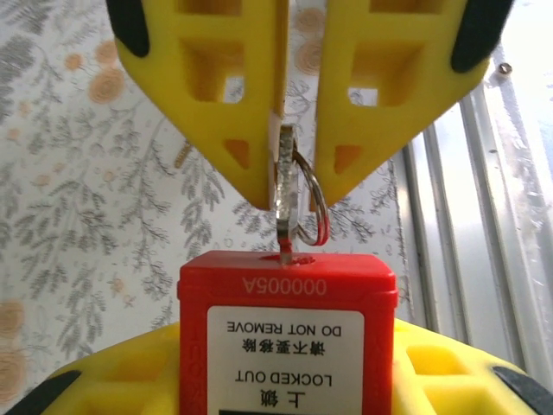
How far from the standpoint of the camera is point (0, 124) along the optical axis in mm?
334

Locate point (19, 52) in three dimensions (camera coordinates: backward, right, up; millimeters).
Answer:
(-358, -279, 167)

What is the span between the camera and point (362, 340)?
0.06m

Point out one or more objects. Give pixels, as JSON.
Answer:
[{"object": "key ring", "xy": [313, 201]}]

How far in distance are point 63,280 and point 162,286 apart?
88 millimetres

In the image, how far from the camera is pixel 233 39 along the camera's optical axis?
54 mm

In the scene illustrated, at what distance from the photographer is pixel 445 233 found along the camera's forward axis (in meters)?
0.23

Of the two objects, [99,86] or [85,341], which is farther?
[99,86]

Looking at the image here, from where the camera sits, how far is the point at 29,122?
32.7cm

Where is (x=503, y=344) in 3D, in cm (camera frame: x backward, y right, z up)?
(-20.7, 13.9, -8.5)

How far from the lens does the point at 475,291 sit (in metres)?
0.22

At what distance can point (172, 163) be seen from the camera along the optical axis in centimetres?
28.5

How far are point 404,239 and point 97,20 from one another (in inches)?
14.75

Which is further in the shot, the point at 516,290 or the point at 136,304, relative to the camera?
the point at 136,304

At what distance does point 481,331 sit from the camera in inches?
8.30

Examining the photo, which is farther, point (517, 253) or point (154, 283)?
point (154, 283)

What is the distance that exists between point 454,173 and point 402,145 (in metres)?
0.21

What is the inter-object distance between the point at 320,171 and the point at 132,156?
270mm
